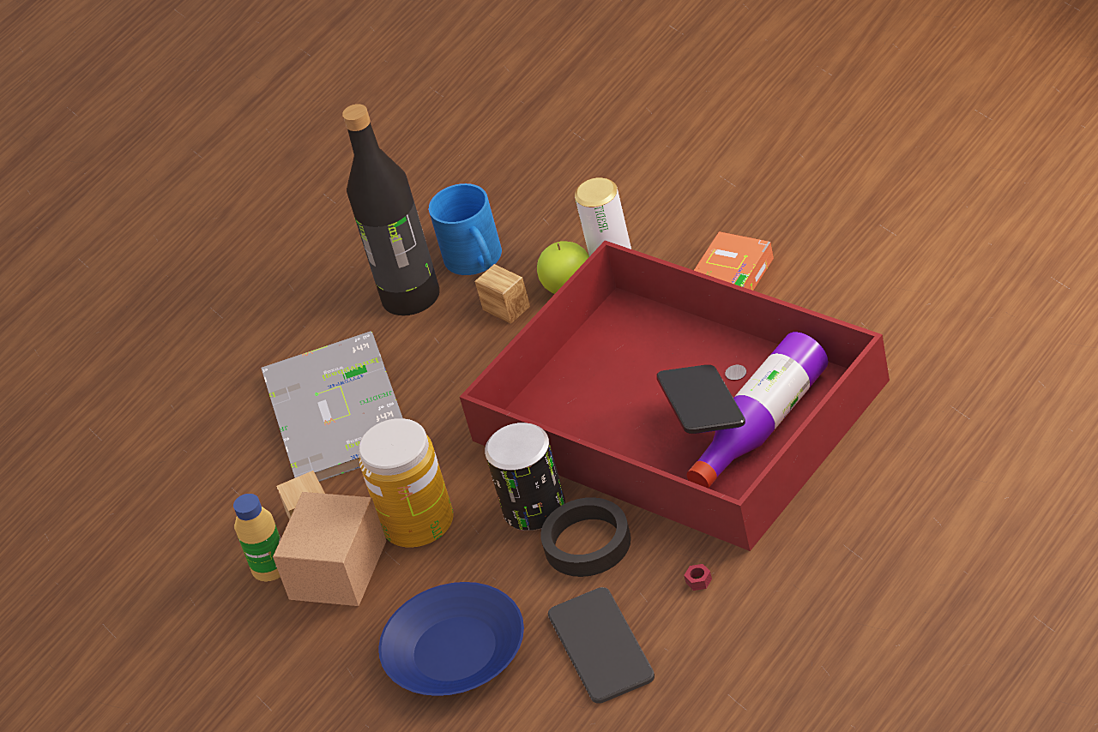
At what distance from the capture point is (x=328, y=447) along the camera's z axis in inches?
139.21

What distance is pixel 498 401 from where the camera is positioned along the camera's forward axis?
3.529 metres

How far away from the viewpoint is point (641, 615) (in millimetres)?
3269

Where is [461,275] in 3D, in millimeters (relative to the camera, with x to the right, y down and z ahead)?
(-112, -115, 3743)

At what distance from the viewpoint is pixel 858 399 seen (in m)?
3.410

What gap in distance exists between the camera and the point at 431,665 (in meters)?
3.271

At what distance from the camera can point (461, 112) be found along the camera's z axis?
13.071 ft

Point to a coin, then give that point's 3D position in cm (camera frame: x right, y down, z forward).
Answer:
(735, 372), at (22.2, 0.8, 351.2)

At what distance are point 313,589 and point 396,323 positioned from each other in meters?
0.464

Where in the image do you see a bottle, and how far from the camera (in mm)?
(256, 537), 3368 mm

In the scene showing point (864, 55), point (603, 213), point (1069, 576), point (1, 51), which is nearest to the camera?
point (1069, 576)

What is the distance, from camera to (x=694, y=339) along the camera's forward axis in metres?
3.571

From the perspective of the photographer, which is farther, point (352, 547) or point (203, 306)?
point (203, 306)

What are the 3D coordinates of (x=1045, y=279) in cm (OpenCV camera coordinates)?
(59.4, -10.3, 353.2)

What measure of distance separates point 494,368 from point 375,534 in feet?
0.844

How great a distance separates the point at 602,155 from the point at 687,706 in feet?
3.120

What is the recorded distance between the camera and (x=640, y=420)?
11.442 ft

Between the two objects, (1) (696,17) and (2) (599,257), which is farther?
(1) (696,17)

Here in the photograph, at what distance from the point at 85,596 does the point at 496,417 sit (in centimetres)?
52.6
